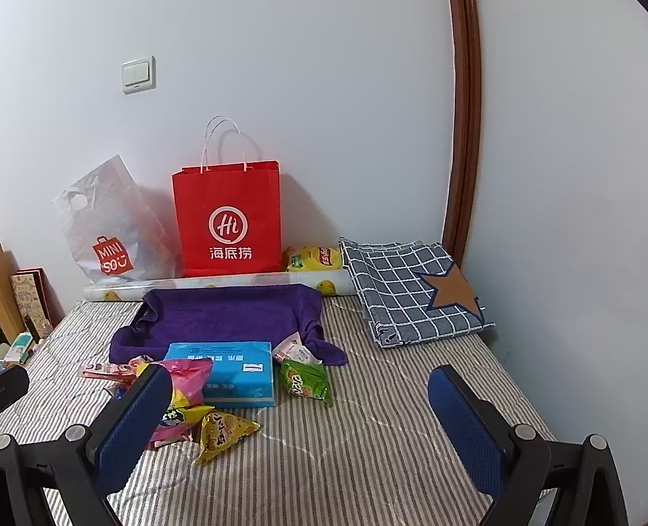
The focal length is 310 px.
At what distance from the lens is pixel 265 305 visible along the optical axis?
2.025 ft

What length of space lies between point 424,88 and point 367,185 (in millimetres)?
305

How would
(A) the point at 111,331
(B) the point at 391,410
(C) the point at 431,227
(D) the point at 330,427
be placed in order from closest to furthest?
1. (D) the point at 330,427
2. (B) the point at 391,410
3. (A) the point at 111,331
4. (C) the point at 431,227

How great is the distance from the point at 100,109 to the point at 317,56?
0.551 metres

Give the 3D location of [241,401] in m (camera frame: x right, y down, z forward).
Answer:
(-0.108, 0.185, 0.370)

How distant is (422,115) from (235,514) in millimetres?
856

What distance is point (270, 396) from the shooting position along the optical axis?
14.65 inches

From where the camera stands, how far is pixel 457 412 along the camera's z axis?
3.28 inches

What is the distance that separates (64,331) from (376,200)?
2.676ft

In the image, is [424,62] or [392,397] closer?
[392,397]

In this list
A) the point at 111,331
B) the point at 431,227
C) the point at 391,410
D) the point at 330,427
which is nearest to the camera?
the point at 330,427

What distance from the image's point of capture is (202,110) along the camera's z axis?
2.006 feet

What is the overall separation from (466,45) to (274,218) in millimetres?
667

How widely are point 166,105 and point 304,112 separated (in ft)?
1.084

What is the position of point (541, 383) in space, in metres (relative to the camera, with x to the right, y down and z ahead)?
(0.445, 0.232, 0.469)

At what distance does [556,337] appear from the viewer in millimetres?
450

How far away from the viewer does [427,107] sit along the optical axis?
68.0 cm

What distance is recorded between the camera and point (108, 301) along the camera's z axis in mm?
595

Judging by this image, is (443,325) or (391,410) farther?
(443,325)

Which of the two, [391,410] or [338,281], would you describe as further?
[338,281]

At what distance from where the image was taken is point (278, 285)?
0.640 m

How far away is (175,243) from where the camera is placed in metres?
0.723

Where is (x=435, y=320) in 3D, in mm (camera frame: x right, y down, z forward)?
(213, 107, 550)
